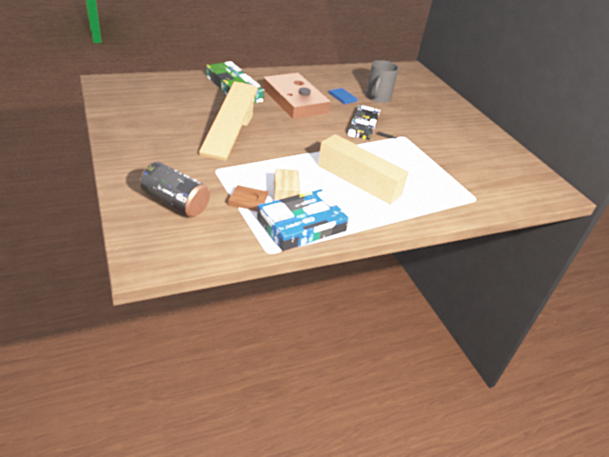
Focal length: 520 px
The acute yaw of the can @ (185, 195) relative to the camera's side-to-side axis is 32 degrees.
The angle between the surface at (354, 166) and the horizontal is 90 degrees.
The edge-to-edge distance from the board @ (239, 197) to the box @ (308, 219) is 14 mm.
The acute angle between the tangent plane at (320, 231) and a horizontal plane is 89 degrees.
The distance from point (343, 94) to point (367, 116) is 140 mm.
